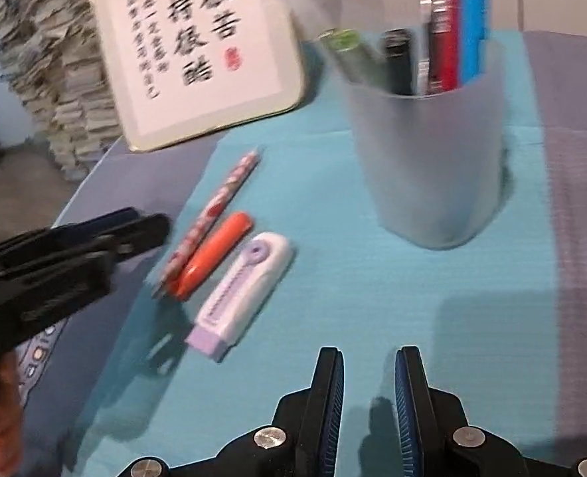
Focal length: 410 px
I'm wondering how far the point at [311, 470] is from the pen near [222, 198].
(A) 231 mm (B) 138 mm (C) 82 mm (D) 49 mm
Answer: A
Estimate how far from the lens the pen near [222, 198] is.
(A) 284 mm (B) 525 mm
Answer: A
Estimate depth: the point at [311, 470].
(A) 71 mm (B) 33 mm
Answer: A
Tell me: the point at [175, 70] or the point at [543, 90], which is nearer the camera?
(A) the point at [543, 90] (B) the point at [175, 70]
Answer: A
